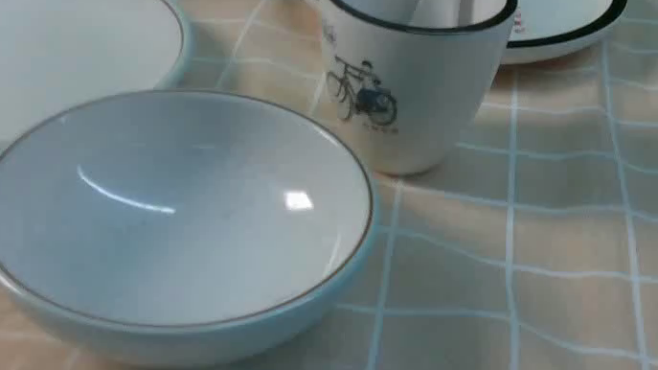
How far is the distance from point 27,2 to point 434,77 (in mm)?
238

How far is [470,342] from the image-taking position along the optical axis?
0.978ft

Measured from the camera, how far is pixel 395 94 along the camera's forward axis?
337mm

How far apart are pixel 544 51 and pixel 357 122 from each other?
5.15 inches

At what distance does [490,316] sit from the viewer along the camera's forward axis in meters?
0.308

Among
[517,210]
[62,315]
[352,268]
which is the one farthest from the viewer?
[517,210]

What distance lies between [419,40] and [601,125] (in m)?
0.141

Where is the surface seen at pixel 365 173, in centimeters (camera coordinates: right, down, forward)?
(1.3, -0.4, 30.1)

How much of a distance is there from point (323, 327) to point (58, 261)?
92 mm

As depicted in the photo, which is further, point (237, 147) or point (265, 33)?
point (265, 33)

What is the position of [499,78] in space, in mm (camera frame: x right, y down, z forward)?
(87, -55, 447)

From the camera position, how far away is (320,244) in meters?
0.302

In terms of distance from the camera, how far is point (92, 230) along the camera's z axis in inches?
12.30

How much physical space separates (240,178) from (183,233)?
0.098ft

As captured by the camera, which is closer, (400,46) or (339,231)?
(339,231)

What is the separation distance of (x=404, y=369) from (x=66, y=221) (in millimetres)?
128

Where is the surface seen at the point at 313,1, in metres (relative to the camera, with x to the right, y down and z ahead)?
(-0.008, -0.095, 0.464)

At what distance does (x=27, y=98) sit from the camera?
1.297ft

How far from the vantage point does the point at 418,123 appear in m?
0.346

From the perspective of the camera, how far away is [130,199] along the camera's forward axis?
325mm

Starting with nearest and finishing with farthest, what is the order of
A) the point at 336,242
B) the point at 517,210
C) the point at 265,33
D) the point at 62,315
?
the point at 62,315 → the point at 336,242 → the point at 517,210 → the point at 265,33

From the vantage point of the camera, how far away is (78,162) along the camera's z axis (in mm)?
317
